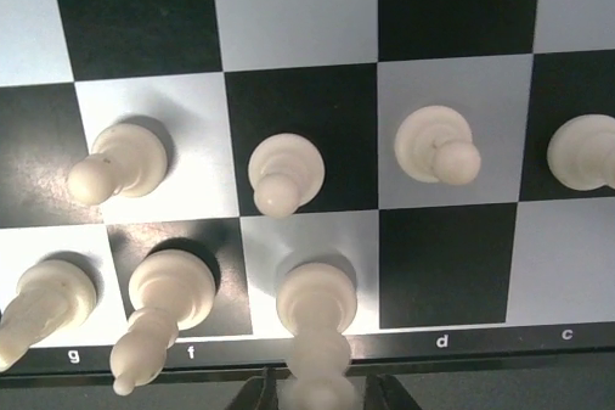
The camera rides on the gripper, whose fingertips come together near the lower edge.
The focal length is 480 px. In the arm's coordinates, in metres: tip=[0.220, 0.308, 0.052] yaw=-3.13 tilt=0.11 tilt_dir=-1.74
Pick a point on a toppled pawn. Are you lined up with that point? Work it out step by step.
Toppled pawn: at (124, 164)
Spot straight below the gripper: (318, 332)
Gap right in the image: about -0.037 m
Gap up in the image: about 0.045 m
Image right, in the arm's axes = (cos(yaw), sin(yaw)) = (cos(-3.13), sin(-3.13)) = (-1.000, -0.012)
Image up, in the arm's axes = (-sin(yaw), cos(yaw)) = (0.012, -1.000)
Move = gap right * image right + gap up * image up = -0.037 * (-1.000, -0.012) + 0.045 * (0.012, -1.000) = (0.038, -0.045) m
Target = tip + move = (0.220, 0.308) + (0.038, -0.045) = (0.258, 0.263) m
Length of the move = sqrt(0.038^2 + (-0.045)^2) = 0.059 m
Lined up (within 0.02 m)? 0.059 >= 0.02, so no
